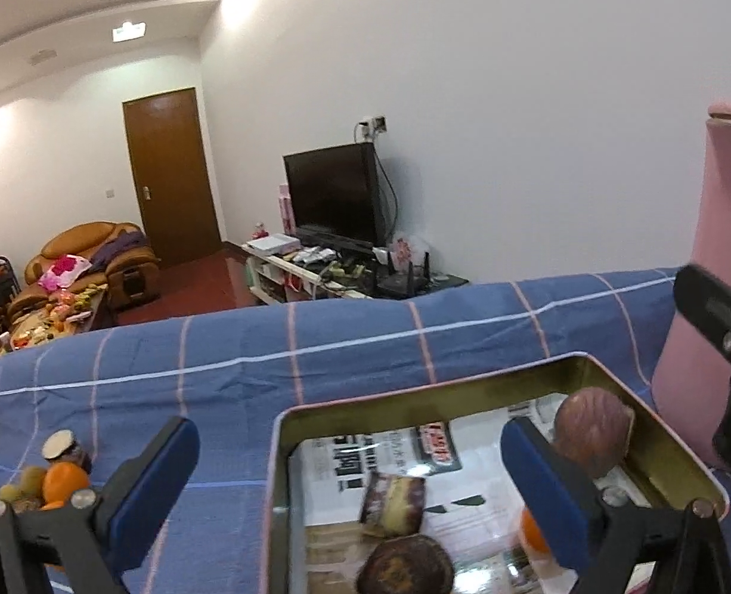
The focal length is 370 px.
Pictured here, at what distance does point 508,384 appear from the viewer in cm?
21.2

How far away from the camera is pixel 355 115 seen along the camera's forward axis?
1.60 meters

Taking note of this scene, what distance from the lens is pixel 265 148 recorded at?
254.2cm

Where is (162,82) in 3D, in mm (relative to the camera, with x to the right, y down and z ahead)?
(-2310, -2553, 3232)

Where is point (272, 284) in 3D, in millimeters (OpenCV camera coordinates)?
(-560, -80, 2152)

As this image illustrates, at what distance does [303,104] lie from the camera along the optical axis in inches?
76.16

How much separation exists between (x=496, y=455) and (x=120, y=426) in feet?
0.89

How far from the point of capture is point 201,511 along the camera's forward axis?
0.17 meters

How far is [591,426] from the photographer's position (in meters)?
0.16

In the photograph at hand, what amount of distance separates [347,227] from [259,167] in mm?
1491

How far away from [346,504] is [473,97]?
4.113 ft

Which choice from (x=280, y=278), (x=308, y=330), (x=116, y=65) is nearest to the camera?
(x=308, y=330)

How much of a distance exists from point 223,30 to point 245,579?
3.88m

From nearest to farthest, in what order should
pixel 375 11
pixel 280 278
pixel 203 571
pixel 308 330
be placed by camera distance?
pixel 203 571 → pixel 308 330 → pixel 375 11 → pixel 280 278

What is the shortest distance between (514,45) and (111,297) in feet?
10.57

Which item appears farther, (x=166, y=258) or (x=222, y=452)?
(x=166, y=258)

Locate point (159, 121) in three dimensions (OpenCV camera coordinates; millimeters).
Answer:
(-2320, -2055, 3355)

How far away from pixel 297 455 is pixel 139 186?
428.8 cm

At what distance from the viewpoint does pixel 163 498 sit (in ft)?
0.24

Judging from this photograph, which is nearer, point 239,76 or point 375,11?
point 375,11

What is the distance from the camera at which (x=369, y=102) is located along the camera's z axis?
1496mm

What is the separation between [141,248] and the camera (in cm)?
289.3

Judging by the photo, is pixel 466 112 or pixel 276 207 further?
pixel 276 207
